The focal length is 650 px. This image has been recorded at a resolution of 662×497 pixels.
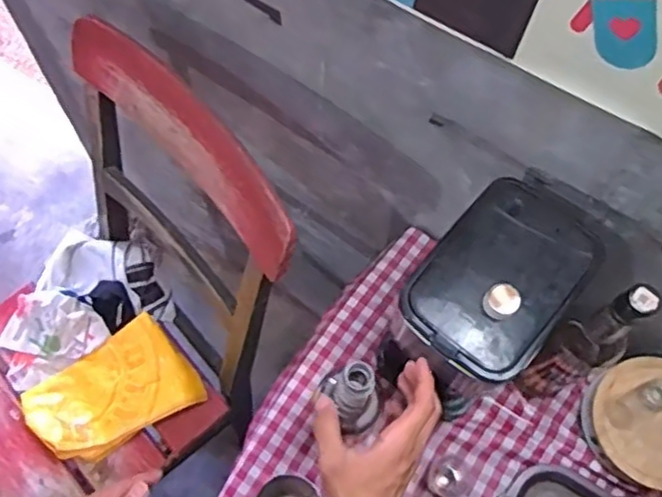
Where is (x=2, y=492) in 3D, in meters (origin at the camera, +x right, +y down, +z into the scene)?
(-0.505, 0.375, 0.986)

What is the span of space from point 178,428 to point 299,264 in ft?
1.88

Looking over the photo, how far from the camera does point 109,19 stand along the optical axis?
36.68 inches

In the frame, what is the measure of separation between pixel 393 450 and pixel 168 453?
659mm

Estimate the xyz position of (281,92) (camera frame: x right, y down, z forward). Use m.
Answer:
(-0.066, -0.206, 0.862)

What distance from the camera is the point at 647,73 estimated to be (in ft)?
1.73

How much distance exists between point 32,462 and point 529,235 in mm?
838

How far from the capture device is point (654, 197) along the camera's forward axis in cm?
63.7

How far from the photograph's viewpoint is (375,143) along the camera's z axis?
84.5 centimetres

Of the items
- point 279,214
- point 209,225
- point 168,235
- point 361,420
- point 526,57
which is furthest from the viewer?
point 209,225

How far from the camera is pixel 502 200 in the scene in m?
0.66

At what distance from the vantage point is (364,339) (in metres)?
0.85

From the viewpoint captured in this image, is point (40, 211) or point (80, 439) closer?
point (80, 439)

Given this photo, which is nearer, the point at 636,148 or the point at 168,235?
the point at 636,148

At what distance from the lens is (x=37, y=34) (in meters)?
1.11

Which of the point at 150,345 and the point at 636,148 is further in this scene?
the point at 150,345

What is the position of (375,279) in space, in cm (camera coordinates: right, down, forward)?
(6.1, 4.2, 88.5)

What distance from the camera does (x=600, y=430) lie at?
776mm

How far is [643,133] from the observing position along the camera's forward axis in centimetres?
58.0

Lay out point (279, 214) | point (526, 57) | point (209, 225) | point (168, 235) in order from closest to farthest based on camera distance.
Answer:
1. point (526, 57)
2. point (279, 214)
3. point (168, 235)
4. point (209, 225)

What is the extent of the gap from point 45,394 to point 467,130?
784 mm

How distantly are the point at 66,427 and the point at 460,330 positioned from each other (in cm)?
69.9

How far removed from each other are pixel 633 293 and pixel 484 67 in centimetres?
25.0
